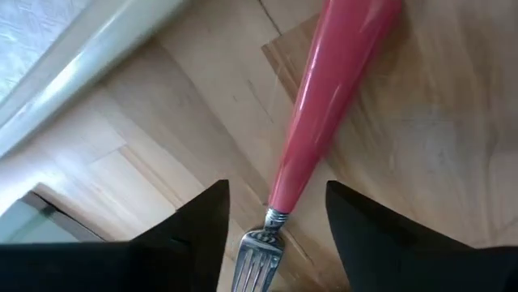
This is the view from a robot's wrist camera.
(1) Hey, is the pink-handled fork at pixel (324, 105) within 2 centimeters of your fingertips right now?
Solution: no
